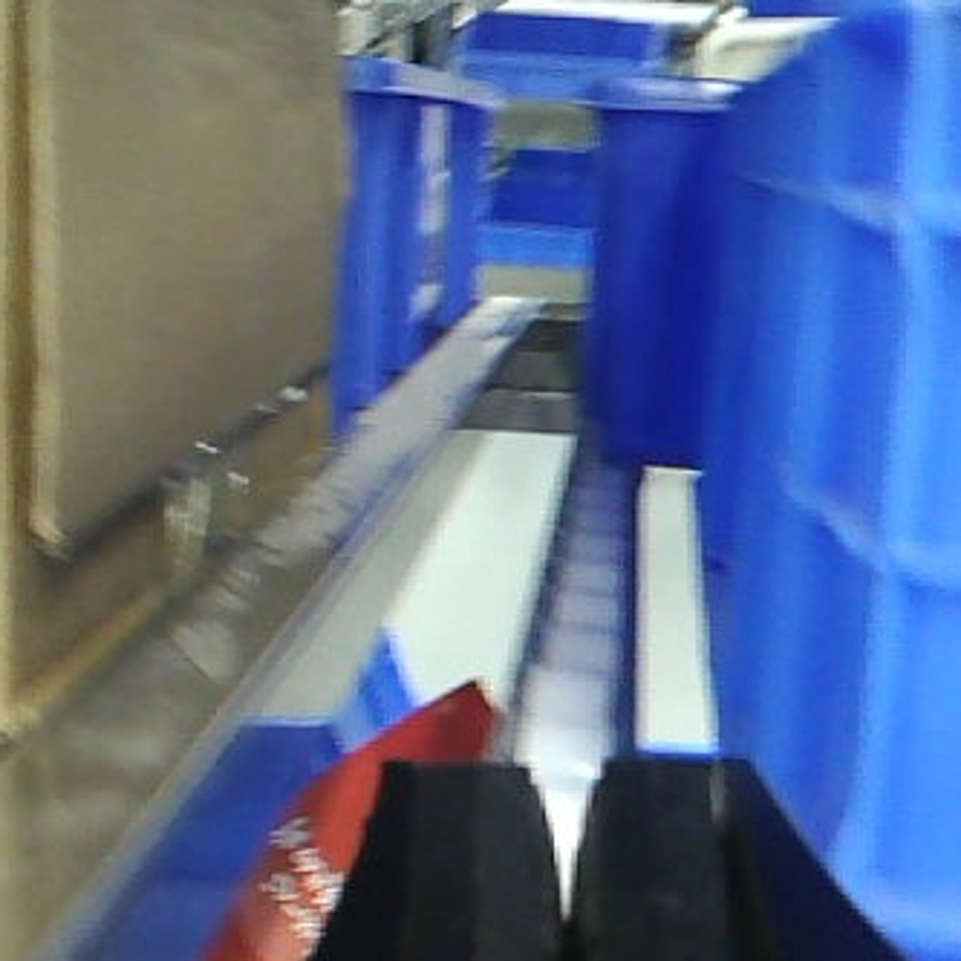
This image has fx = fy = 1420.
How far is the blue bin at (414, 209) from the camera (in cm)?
70.3
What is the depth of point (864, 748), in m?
0.23
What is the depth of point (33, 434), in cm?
31.6
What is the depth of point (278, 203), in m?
0.49
